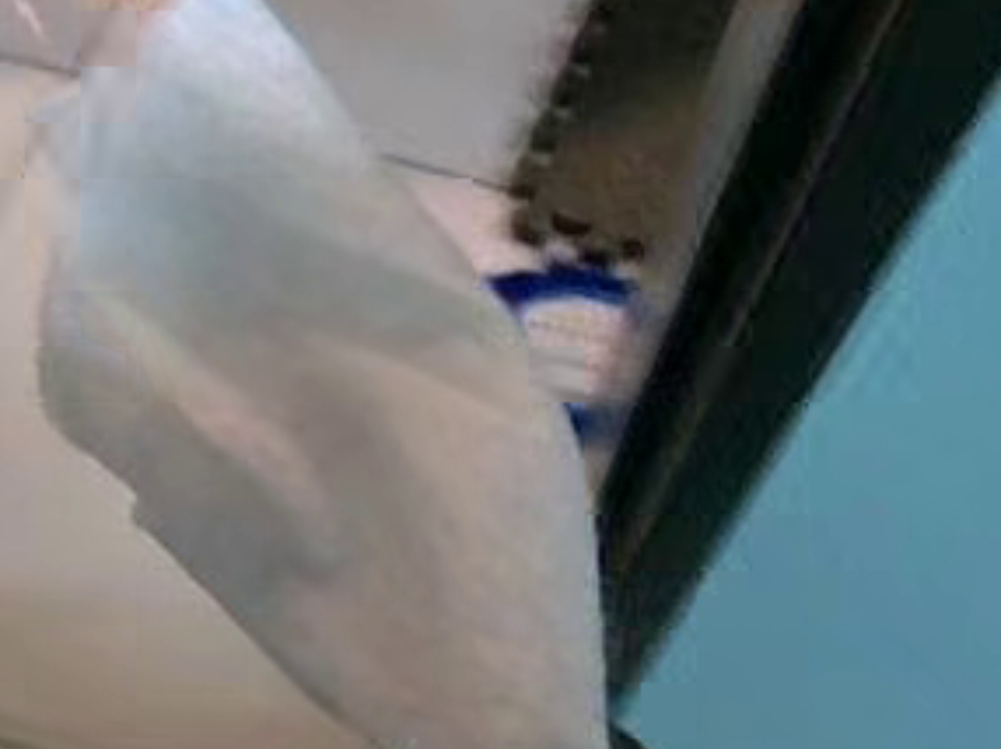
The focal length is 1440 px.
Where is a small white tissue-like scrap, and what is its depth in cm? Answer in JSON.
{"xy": [278, 351], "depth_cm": 8.0}
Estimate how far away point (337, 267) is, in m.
0.080
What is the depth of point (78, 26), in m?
1.118
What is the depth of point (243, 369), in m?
0.080
